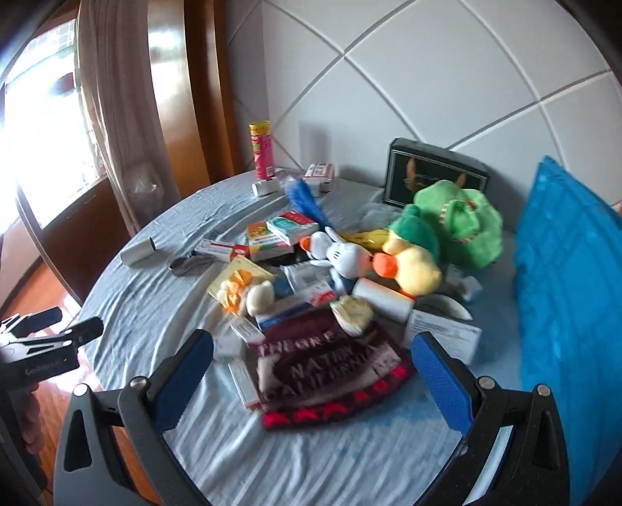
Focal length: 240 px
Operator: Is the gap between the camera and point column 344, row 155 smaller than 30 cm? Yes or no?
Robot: No
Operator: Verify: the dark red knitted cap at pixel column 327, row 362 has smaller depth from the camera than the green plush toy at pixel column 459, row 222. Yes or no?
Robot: Yes
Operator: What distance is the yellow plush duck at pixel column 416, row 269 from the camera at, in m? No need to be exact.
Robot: ~0.34 m
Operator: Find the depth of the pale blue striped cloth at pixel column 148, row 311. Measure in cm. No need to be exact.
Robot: ~40 cm
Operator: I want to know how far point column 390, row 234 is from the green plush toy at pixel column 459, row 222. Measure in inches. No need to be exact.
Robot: ~6 in
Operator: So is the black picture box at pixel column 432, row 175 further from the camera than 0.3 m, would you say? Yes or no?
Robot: Yes
